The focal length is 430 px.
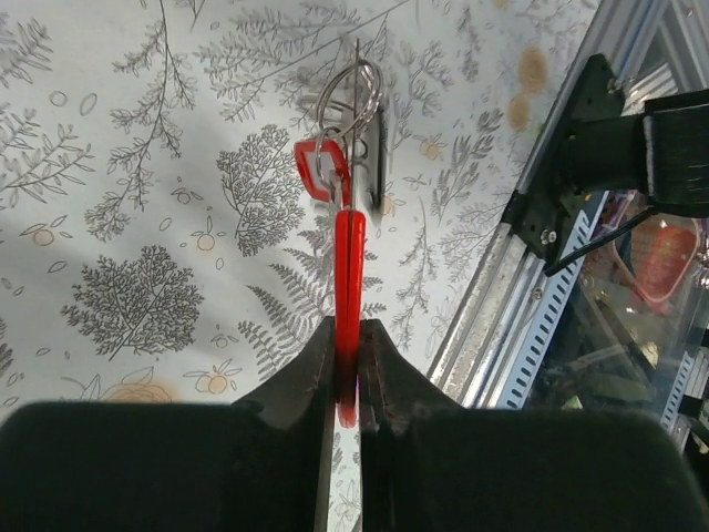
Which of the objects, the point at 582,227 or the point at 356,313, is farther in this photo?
the point at 582,227

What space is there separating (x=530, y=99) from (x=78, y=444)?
1.337 feet

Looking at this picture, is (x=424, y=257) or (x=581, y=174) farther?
(x=581, y=174)

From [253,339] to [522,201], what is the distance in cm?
25.8

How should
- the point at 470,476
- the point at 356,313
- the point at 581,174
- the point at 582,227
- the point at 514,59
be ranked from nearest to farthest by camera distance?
1. the point at 470,476
2. the point at 356,313
3. the point at 514,59
4. the point at 581,174
5. the point at 582,227

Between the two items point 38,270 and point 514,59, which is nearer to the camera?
point 38,270

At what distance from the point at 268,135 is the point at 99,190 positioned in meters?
0.092

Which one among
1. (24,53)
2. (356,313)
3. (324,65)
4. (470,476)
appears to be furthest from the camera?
(324,65)

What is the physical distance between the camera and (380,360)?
0.100m

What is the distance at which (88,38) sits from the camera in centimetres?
19.3

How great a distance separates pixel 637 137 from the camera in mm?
335

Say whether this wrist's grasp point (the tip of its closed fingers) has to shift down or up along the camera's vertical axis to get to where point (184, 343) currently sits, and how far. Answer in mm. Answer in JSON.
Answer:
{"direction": "down", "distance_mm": 20}

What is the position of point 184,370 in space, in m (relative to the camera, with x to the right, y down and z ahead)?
(-0.094, 0.054, 0.234)

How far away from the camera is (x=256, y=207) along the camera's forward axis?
0.246 meters

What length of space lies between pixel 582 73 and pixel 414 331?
29.6 centimetres

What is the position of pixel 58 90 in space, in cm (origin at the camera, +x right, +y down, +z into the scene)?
(-13.3, -8.1, 19.0)

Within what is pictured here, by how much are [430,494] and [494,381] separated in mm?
381

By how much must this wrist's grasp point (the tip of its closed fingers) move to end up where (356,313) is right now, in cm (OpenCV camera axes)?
(0.4, -0.8, -4.4)

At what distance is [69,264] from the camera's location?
199 millimetres

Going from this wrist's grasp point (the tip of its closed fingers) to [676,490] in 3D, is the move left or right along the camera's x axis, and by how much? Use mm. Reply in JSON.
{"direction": "right", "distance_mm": 26}

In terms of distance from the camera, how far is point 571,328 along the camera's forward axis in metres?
0.442

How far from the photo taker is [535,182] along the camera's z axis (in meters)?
0.373

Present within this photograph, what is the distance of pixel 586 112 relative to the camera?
15.63 inches

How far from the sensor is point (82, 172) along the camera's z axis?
198 mm

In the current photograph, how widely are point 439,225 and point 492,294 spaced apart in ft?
0.289

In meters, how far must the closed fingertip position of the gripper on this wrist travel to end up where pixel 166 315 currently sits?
0.123

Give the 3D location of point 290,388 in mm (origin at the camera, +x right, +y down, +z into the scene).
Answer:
(-13, 23, 83)
